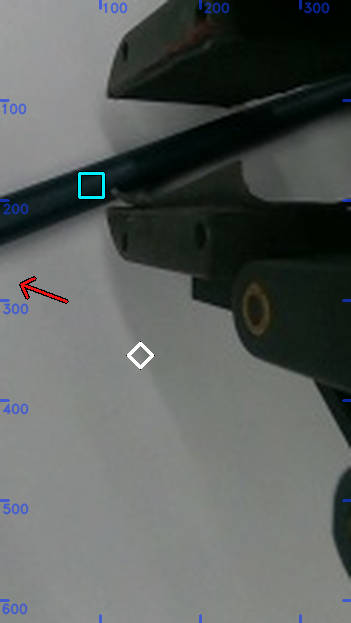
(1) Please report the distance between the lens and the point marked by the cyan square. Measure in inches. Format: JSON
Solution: {"estimate_in": 3.9}
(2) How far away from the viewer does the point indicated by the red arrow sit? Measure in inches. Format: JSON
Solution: {"estimate_in": 4.3}
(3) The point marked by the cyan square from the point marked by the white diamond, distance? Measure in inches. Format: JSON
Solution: {"estimate_in": 1.3}
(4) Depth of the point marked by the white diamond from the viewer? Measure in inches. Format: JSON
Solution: {"estimate_in": 4.4}
